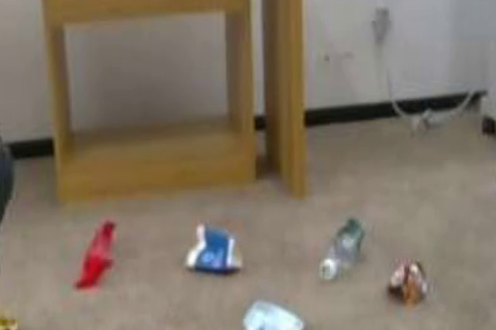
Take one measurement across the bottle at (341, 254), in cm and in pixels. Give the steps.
True size: about 14.4 cm
Opposite edges: (330, 279), (358, 221)
Size in pixels = sqrt((358 - 330)^2 + (279 - 221)^2) = 64 px
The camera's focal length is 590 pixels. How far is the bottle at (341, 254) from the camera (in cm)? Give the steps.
Distance = focal length * true size / size in pixels = 590 * 14.4 / 64 = 132.8 cm
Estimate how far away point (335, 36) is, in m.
2.225
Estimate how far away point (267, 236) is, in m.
1.442
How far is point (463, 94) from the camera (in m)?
2.337
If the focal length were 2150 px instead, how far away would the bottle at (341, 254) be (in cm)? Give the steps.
Distance = focal length * true size / size in pixels = 2150 * 14.4 / 64 = 483.8 cm
